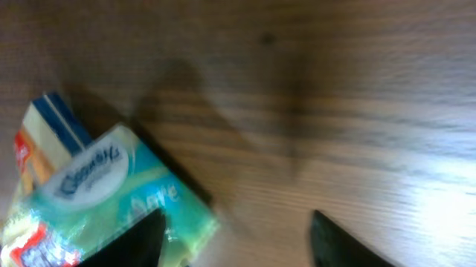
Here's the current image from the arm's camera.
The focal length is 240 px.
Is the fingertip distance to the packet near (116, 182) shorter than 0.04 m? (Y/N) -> N
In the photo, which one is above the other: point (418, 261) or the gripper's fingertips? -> the gripper's fingertips
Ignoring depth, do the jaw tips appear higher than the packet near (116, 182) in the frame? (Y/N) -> N
